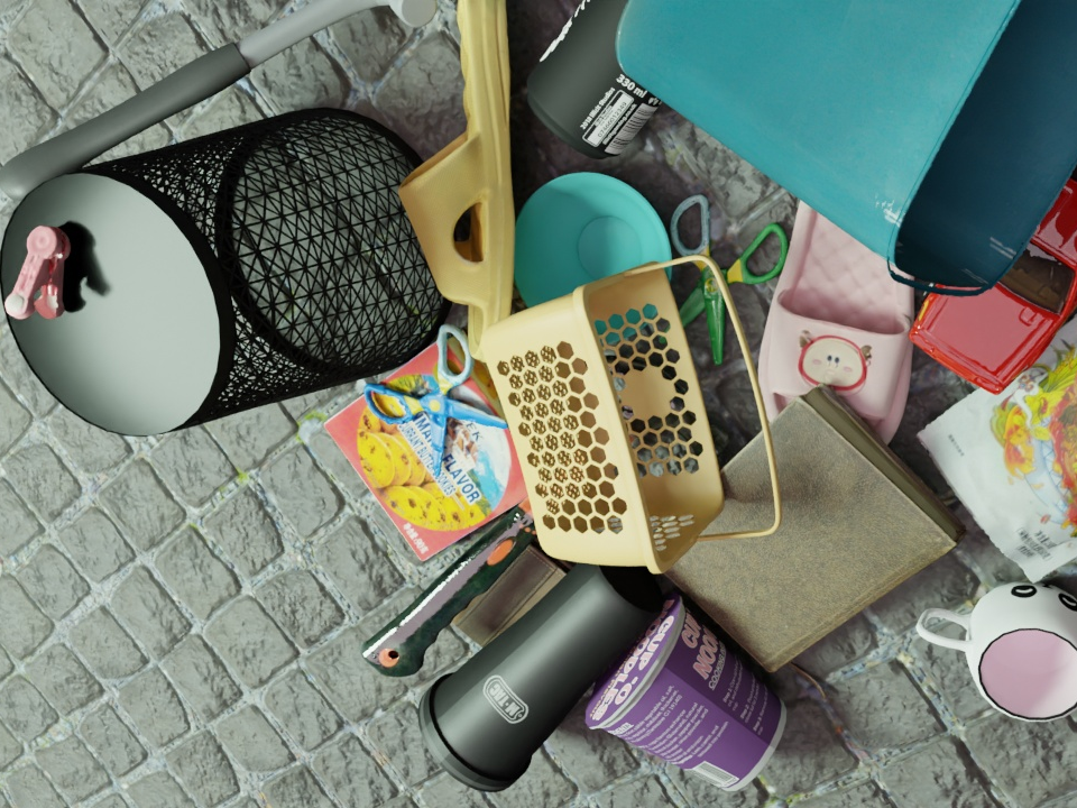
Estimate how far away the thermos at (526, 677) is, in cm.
82.7
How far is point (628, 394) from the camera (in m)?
0.61
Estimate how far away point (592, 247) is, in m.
0.72
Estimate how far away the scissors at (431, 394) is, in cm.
79.9
